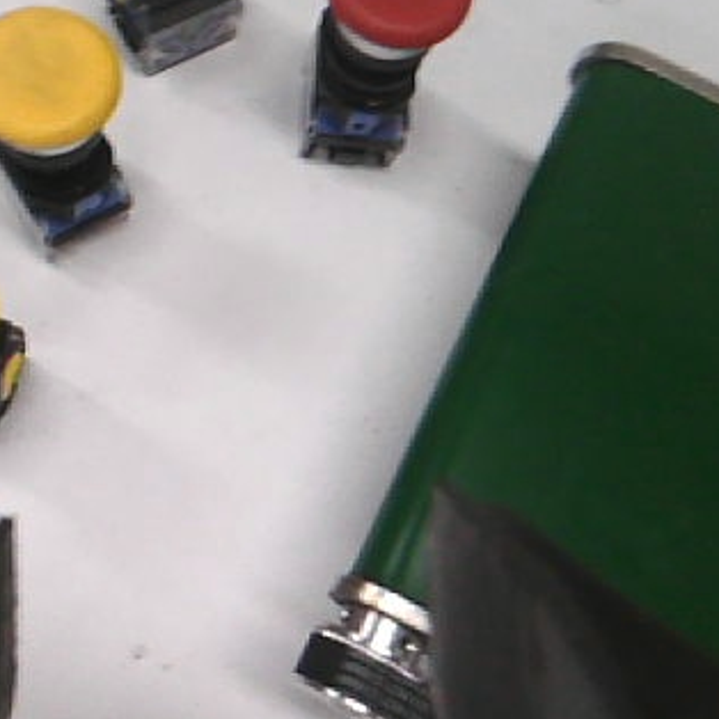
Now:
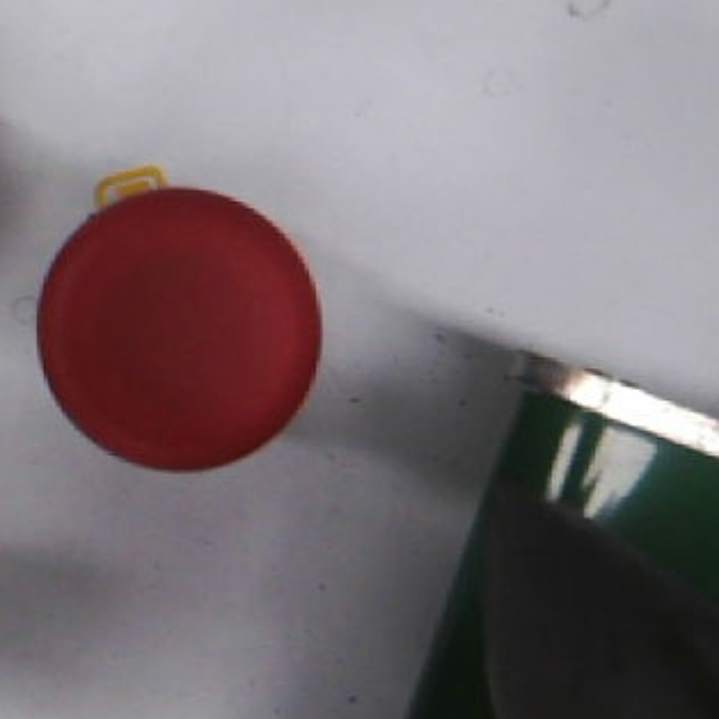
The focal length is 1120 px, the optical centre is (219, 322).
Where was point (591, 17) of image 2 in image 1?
[612, 1]
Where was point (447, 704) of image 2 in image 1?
[531, 211]
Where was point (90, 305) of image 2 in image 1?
out of view
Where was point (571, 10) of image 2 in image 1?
out of view
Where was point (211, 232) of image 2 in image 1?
out of view
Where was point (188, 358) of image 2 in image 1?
out of view
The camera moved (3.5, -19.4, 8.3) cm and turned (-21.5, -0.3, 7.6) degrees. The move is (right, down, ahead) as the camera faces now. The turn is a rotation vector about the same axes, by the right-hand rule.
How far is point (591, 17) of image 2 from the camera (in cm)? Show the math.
In image 1: (612, 1)
Lens distortion: small
Without the rotation = (612, 1) rotated by (21.5, 0.3, -7.6) degrees = (619, -605)
Disparity in y = -605 - 17 = -622 px
Pixels from centre = -605 - 322 = -927 px
Depth = (focal length · move down - pixels from centre · move ahead) / disparity = (1120 · (-19.4) - (-927) · 8.3) / (-622) = (-21728 - (-7694.1)) / (-622) = -14033.9 / (-622) = 22.6 cm
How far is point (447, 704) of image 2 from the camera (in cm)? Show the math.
In image 1: (531, 211)
Lens distortion: small
Without the rotation = (531, 211) rotated by (21.5, 0.3, -7.6) degrees = (527, -301)
Disparity in y = -301 - 704 = -1005 px
Pixels from centre = -301 - 322 = -623 px
Depth = (focal length · move down - pixels from centre · move ahead) / disparity = (1120 · (-19.4) - (-623) · 8.3) / (-1005) = (-21728 - (-5170.9)) / (-1005) = -16557.1 / (-1005) = 16.5 cm
